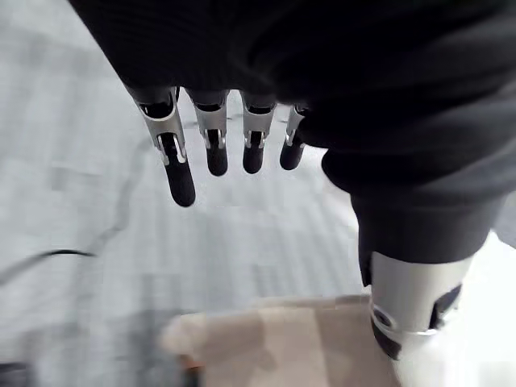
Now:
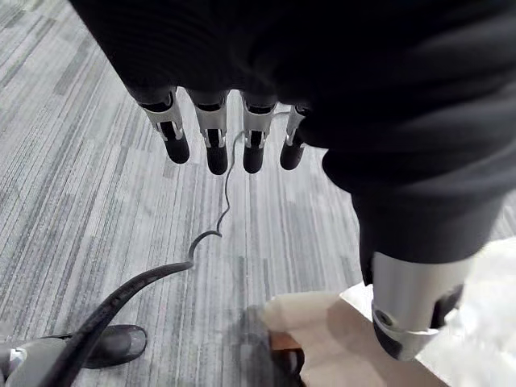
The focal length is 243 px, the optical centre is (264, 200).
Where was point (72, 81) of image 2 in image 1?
out of view
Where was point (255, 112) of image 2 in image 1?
on the gripper
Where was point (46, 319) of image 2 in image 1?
out of view
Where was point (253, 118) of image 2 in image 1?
on the gripper
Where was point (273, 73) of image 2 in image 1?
on the gripper
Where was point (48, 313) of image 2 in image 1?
out of view
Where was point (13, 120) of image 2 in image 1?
out of view
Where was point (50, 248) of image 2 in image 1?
out of view
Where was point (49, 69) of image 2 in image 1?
out of view
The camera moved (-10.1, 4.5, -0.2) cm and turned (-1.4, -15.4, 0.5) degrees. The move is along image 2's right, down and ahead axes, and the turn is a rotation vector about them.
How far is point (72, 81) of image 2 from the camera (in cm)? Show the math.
In image 1: out of view, so can't triangulate
Depth ≈ 71.4 cm
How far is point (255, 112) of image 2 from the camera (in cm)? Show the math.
In image 1: it moves with the camera, so can't triangulate
Depth ≈ 14.0 cm
